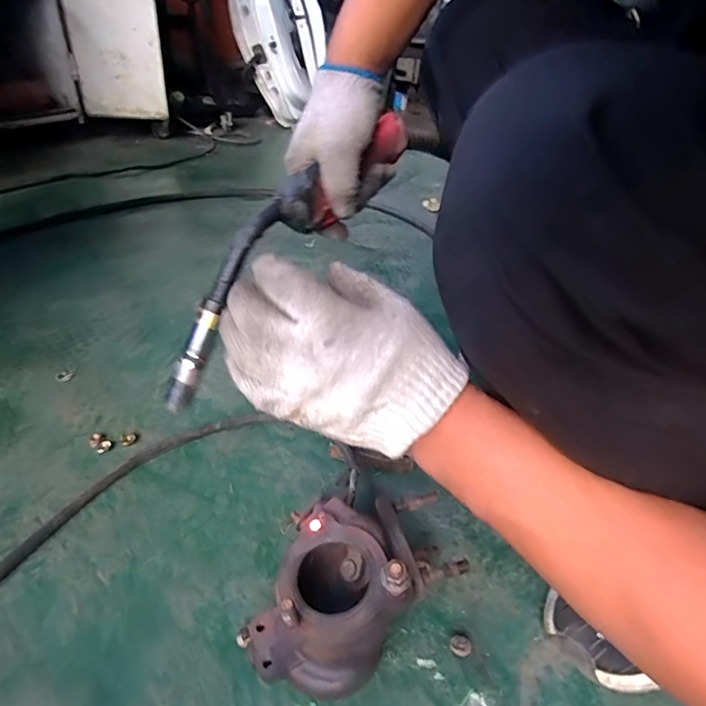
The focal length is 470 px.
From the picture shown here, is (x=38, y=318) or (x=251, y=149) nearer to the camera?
(x=38, y=318)

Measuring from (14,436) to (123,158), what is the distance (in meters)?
1.267

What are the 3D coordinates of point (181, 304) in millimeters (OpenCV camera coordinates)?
(-306, -86, 837)

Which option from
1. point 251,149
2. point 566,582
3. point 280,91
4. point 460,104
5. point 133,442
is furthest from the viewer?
point 280,91

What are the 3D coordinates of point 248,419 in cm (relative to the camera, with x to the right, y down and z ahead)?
(-13.3, 8.5, 59.6)

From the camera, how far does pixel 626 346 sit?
16.4 centimetres

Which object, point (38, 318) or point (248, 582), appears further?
point (38, 318)

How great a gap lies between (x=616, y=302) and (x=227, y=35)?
8.948ft

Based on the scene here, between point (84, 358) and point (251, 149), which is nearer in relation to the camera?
point (84, 358)

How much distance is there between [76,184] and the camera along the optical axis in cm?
133.7

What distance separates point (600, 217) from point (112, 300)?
2.735ft

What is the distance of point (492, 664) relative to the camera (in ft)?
1.285

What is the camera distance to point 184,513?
1.601 ft

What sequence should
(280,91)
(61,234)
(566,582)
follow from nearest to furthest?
(566,582) < (61,234) < (280,91)

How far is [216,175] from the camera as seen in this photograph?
1486mm

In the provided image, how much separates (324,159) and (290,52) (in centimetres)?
210.0

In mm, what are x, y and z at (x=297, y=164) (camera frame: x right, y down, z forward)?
(-52, -178, 445)

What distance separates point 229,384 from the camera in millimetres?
642

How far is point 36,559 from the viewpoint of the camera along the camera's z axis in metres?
0.433

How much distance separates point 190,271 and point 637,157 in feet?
2.988

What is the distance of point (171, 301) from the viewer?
84.6 cm

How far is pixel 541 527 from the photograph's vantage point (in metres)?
0.257

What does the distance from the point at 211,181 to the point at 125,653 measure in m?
1.323
